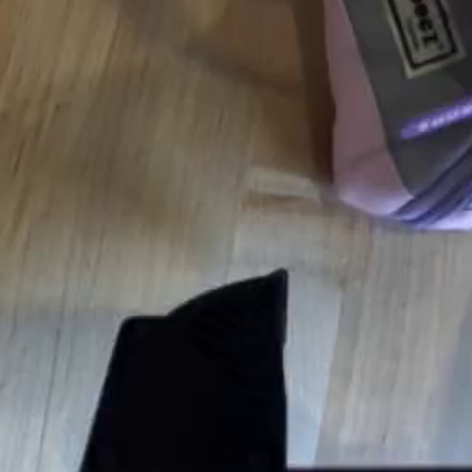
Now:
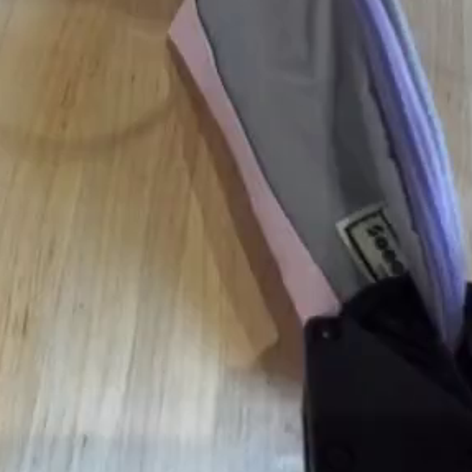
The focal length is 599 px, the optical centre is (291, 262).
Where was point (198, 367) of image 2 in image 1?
[182, 64]
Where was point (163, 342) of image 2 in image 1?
[148, 33]
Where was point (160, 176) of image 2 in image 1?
out of view
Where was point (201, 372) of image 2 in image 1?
[185, 70]
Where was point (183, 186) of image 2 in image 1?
out of view
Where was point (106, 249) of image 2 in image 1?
out of view
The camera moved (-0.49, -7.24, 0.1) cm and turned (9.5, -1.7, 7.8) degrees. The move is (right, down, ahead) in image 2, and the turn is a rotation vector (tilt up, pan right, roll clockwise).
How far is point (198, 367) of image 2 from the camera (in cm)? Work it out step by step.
Same point in image 1: (182, 64)
Lens distortion: small
Corrected for the turn = (182, 64) rotated by (-9.5, 1.7, -7.8) degrees = (186, 184)
Parallax in y = 184 - 367 = -183 px
Pixels from centre = 184 - 262 = -78 px
Depth = (focal length × move down - pixels from centre × move ahead) / parallax = (599 × (-7.24) - (-78) × 0.1) / (-183) = (-4336.76 - (-7.8)) / (-183) = -4328.96 / (-183) = 23.7 cm
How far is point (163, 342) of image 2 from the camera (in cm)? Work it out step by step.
Same point in image 1: (148, 33)
Lens distortion: small
Corrected for the turn = (148, 33) rotated by (-9.5, 1.7, -7.8) degrees = (151, 161)
Parallax in y = 161 - 342 = -181 px
Pixels from centre = 161 - 262 = -101 px
Depth = (focal length × move down - pixels from centre × move ahead) / parallax = (599 × (-7.24) - (-101) × 0.1) / (-181) = (-4336.76 - (-10.1)) / (-181) = -4326.66 / (-181) = 23.9 cm
